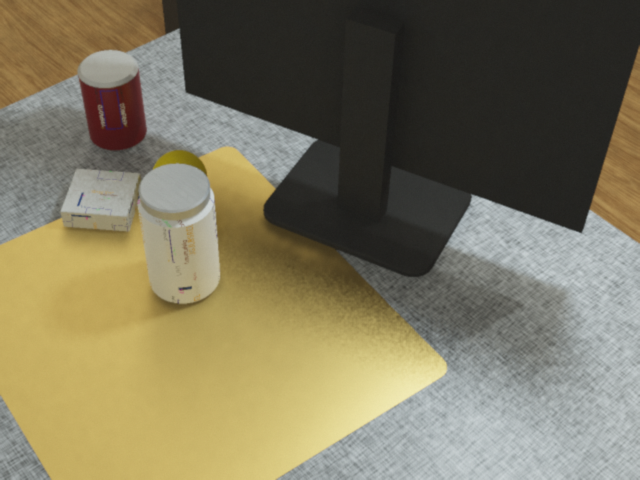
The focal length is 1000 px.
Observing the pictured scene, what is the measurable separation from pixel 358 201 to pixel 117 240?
11.33 inches

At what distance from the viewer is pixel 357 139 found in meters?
1.120

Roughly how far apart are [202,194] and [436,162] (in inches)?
10.69

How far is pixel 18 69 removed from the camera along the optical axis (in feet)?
8.550

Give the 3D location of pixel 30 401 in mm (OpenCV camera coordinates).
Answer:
(-296, 165, 1024)

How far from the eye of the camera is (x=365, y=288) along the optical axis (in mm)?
1138

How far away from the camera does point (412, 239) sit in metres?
1.178

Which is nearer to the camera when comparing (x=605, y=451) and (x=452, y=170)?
(x=605, y=451)

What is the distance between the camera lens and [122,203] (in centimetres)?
118.6

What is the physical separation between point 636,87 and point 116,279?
1.860 m

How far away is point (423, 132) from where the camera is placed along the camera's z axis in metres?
1.103

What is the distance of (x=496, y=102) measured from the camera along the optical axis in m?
1.029

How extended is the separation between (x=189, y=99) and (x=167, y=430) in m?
0.526

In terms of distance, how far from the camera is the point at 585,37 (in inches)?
36.68

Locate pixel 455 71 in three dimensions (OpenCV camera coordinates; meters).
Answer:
(0.139, -0.173, 1.028)

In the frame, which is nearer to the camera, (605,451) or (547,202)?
(605,451)

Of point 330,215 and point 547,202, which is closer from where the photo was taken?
point 547,202
